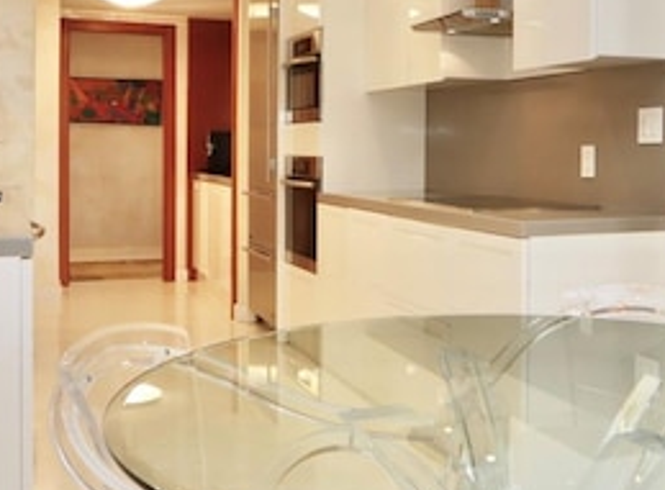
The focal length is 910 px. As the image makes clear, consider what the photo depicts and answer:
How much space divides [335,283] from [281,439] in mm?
2956

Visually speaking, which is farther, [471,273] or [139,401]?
[471,273]

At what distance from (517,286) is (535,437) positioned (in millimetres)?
1476

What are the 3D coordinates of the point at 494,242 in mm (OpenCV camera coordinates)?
(548, -14, 3070)

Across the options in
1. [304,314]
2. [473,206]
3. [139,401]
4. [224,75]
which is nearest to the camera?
[139,401]

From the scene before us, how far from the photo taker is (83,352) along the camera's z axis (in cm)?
190

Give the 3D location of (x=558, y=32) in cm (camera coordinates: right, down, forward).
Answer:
(78, -74, 306)

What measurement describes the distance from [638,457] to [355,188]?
346cm

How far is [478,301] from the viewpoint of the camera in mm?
3204

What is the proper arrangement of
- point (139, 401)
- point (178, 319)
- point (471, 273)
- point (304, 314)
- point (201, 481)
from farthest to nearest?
point (178, 319) → point (304, 314) → point (471, 273) → point (139, 401) → point (201, 481)

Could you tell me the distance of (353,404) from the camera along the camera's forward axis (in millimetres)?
1731

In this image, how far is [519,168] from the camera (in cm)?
410

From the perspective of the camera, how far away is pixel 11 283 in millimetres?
2229

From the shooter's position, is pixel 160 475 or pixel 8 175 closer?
pixel 160 475

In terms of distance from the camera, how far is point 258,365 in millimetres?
2029

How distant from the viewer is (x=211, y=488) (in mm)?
1276

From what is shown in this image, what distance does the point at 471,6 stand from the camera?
12.4ft

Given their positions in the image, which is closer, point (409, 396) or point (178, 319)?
point (409, 396)

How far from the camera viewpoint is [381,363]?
2059 mm

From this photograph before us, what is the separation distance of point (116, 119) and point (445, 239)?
21.3 ft

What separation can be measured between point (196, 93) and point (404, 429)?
22.4 ft

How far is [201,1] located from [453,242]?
4531mm

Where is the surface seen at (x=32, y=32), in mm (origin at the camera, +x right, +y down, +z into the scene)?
(-1728, -1238, 5240)
